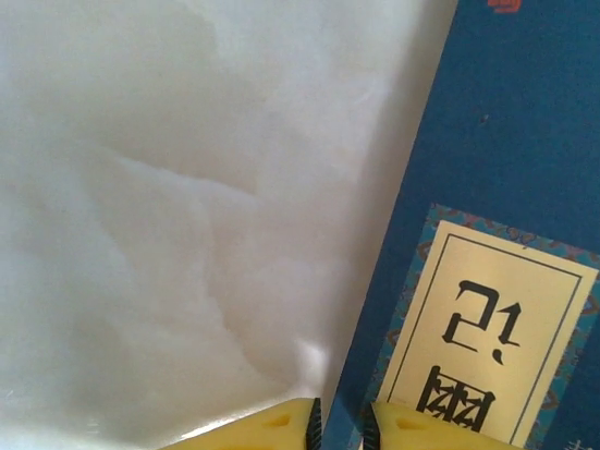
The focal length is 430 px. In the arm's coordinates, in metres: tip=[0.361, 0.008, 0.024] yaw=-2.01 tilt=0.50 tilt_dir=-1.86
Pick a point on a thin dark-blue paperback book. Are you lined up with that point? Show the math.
Thin dark-blue paperback book: at (566, 142)
Spot straight below the gripper: (344, 421)
Offset right in the image ≈ 0.033 m
Offset up in the image ≈ 0.060 m
Image right, in the arm's axes = (cos(yaw), sin(yaw)) = (cos(-2.01), sin(-2.01)) = (-0.425, -0.905)
Image up, in the arm's axes = (-sin(yaw), cos(yaw)) = (0.905, -0.425)
Move = offset right · image right + offset up · image up = 0.033 · (-0.425, -0.905) + 0.060 · (0.905, -0.425) = (0.040, -0.055) m
New position = tip + move = (0.361, 0.008) + (0.040, -0.055) = (0.401, -0.047) m
Distance to move = √(0.040² + (-0.055)²) = 0.068 m
Lined up (within 0.02 m)? 0.068 ≥ 0.02, so no
